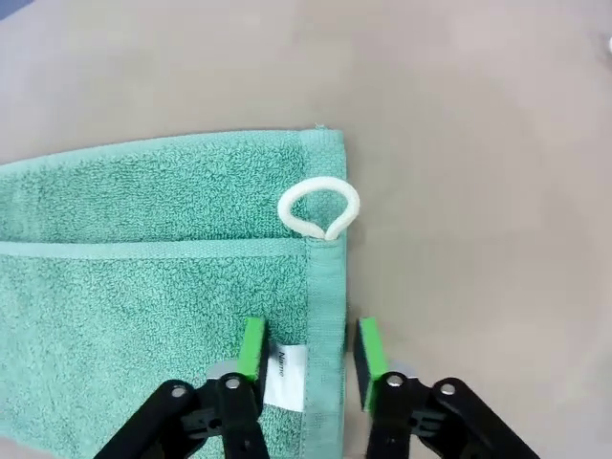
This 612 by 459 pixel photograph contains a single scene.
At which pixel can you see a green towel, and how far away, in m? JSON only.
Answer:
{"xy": [144, 249], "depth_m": 0.151}

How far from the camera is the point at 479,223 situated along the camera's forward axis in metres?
0.152

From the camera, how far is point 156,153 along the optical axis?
15.0 centimetres

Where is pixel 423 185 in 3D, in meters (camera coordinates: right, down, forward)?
(0.053, -0.023, 0.151)

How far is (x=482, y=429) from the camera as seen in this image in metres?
0.071

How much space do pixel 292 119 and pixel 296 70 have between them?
24 millimetres

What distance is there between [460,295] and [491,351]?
0.040 meters

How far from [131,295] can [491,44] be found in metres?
0.221

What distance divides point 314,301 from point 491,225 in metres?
0.093

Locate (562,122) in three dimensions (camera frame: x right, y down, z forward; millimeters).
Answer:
(138, -62, 145)

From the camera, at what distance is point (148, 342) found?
0.506ft

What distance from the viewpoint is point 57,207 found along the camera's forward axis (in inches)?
6.08

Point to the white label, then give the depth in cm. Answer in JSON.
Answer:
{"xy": [288, 376], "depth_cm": 15.2}

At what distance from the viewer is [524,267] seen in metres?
0.154

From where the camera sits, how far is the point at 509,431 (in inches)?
2.69

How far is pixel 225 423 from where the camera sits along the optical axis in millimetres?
85
